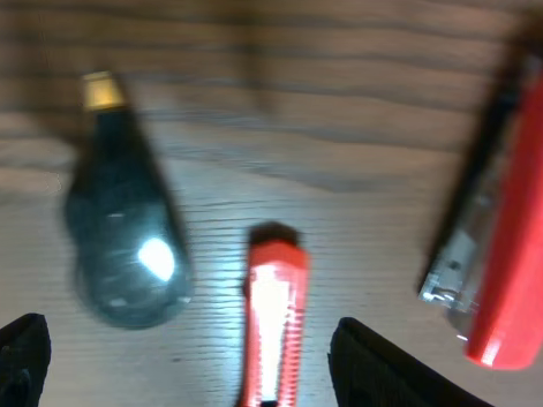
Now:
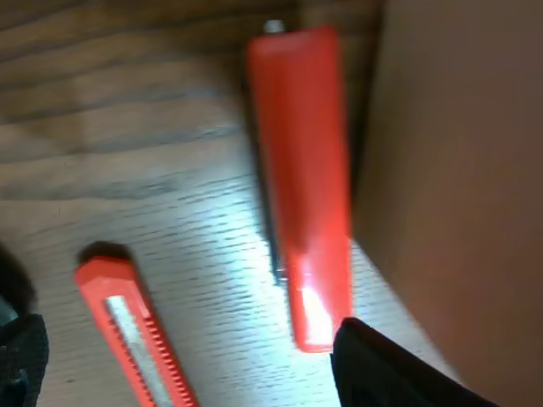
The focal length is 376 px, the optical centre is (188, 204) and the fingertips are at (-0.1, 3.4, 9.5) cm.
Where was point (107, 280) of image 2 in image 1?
[282, 265]
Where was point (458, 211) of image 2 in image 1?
out of view
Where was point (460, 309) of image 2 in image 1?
out of view
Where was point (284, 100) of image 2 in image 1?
out of view
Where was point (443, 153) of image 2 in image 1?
out of view
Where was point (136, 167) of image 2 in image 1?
[348, 161]
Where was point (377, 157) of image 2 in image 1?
out of view
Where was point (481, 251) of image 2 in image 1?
out of view
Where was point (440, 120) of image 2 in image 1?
out of view
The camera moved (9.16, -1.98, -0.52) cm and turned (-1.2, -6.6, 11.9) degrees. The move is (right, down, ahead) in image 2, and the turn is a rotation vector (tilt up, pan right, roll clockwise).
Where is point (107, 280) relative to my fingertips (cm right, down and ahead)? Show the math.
Same point in image 1: (282, 265)
Lens distortion: small
With the camera's turn undone = (282, 265) rotated by (1.2, 6.6, -11.9) degrees = (339, 233)
Parallax in x = 339 − 107 = 232 px
Pixels from centre = 339 − 188 = 151 px
Depth = (focal length × move right − pixels from centre × move ahead) / parallax = (376 × 9.16 − 151 × (-0.52)) / 232 = (3444.16 − (-78.52)) / 232 = 3522.68 / 232 = 15.2 cm
Right of the camera = (x − centre x) × depth / focal length = (107 − 188) × 15.2 / 376 = -3.3 cm
Down from the camera = (y − centre y) × depth / focal length = (280 − 204) × 15.2 / 376 = 3.1 cm
From the fingertips = (right, down, depth) − fingertips = (-3.3, 3.1, 15.2) − (-0.1, 3.4, 9.5) = (-3.2, -0.3, 5.7) cm
Between the fingers? no
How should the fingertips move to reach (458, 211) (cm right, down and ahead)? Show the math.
Same point in image 1: out of view, so can't triangulate
Depth ≈ 8.9 cm
Right of the camera = (x − centre x) × depth / focal length = (458 − 188) × 8.9 / 376 = 6.4 cm
Down from the camera = (y − centre y) × depth / focal length = (211 − 204) × 8.9 / 376 = 0.2 cm
From the fingertips = (right, down, depth) − fingertips = (6.4, 0.2, 8.9) − (-0.1, 3.4, 9.5) = (6.5, -3.2, -0.6) cm
Between the fingers? no
